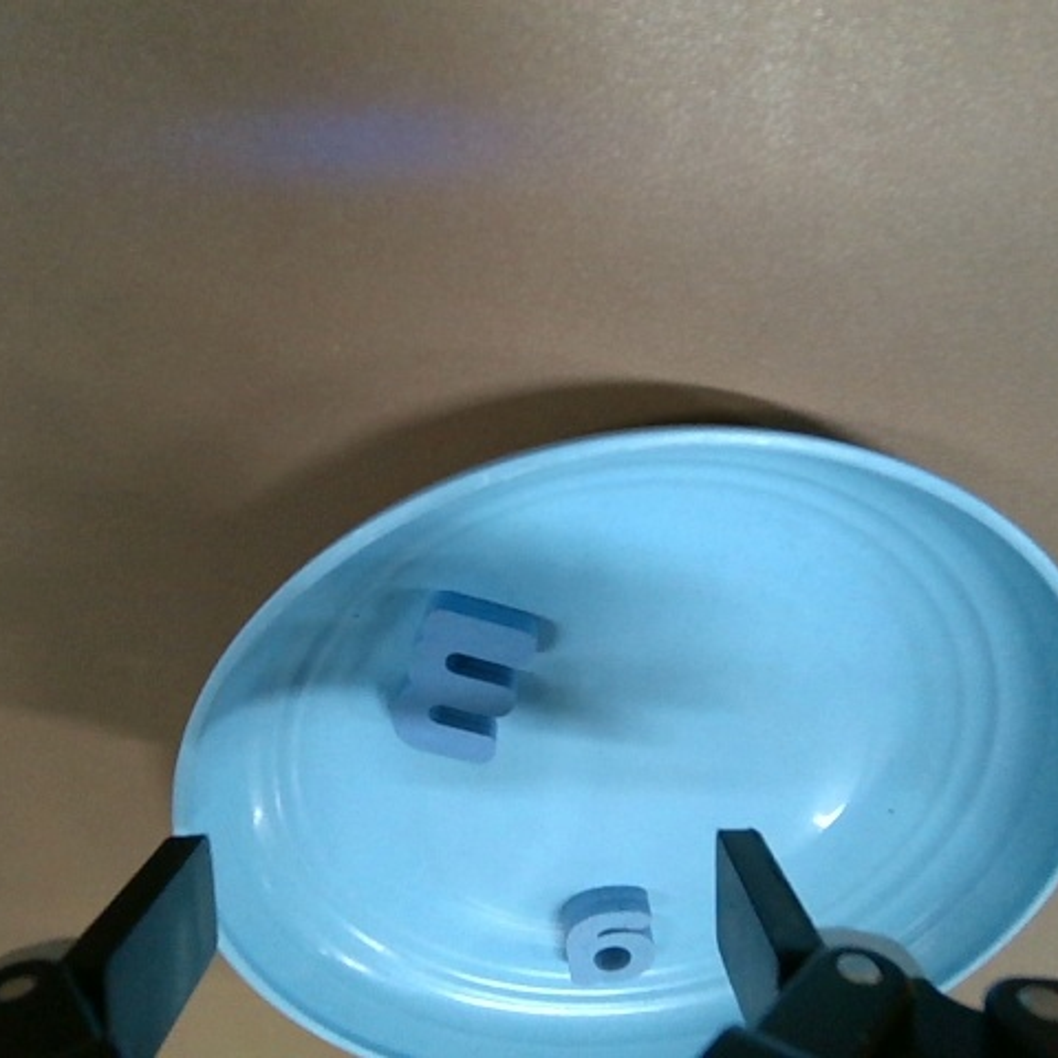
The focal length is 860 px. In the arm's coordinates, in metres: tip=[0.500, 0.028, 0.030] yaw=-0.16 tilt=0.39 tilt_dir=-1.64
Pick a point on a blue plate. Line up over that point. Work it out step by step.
Blue plate: pixel (957, 660)
Spot straight below the gripper: (467, 754)
Error right in the image: about 0.109 m
Error up in the image: about 0.016 m
Image right, in the arm's axes = (cos(yaw), sin(yaw)) = (cos(-0.16), sin(-0.16)) = (0.987, -0.159)
Image up, in the arm's axes = (-sin(yaw), cos(yaw)) = (0.159, 0.987)
Move = error right * image right + error up * image up = 0.109 * (0.987, -0.159) + 0.016 * (0.159, 0.987) = (0.110, -0.002) m
Target = tip + move = (0.500, 0.028) + (0.110, -0.002) = (0.610, 0.026) m
Distance to move = sqrt(0.110^2 + (-0.002)^2) = 0.110 m
Lined up before the move (within 0.02 m)? 0.110 >= 0.02, so no
